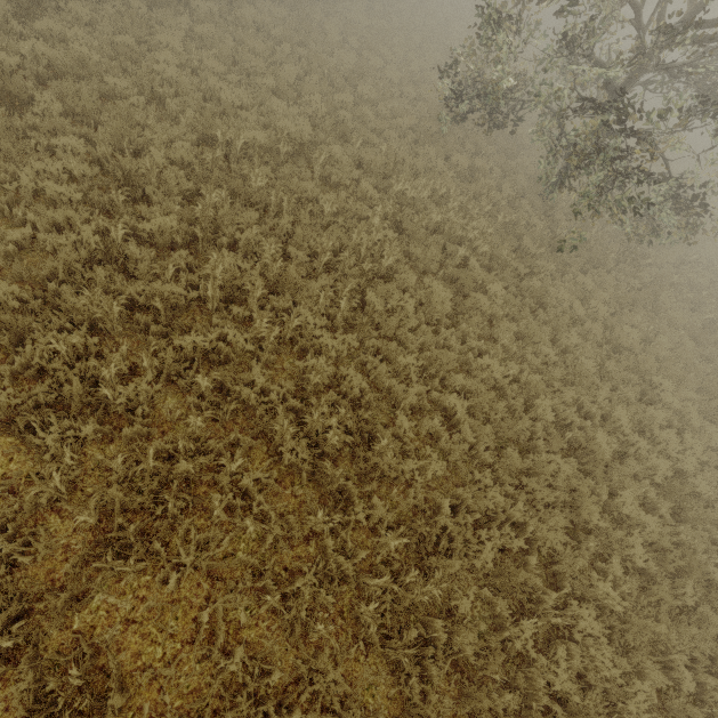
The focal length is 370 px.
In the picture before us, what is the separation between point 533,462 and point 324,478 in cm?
422

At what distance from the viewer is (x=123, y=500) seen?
4342 millimetres

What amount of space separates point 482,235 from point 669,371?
6.58 meters

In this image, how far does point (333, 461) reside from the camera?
5767 mm

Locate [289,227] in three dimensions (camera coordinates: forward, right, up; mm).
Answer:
(7585, -1436, 2713)

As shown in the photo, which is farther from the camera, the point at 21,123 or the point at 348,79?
the point at 348,79

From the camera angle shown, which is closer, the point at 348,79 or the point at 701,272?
the point at 348,79

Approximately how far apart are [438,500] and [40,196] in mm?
8654

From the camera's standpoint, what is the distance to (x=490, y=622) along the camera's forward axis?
17.3ft

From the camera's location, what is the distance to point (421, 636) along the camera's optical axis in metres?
4.75

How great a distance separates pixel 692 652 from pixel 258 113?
15132 millimetres

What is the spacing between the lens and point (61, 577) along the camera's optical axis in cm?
398

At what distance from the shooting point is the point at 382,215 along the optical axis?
30.4 feet

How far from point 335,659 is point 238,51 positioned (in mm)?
15798

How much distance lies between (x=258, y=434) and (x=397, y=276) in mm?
4673

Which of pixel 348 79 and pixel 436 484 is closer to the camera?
pixel 436 484

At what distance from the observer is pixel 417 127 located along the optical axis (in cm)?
1355

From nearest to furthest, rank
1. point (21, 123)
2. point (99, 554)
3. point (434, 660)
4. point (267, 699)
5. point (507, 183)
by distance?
point (267, 699) < point (99, 554) < point (434, 660) < point (21, 123) < point (507, 183)

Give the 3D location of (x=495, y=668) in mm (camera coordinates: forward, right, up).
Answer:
(4576, 1730, -3903)

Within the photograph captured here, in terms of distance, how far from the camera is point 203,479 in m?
4.98

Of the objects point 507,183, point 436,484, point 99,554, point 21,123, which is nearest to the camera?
point 99,554

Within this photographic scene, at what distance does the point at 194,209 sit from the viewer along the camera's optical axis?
6.99m

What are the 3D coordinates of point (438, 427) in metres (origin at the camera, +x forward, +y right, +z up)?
(6.57, 1.44, -1.24)
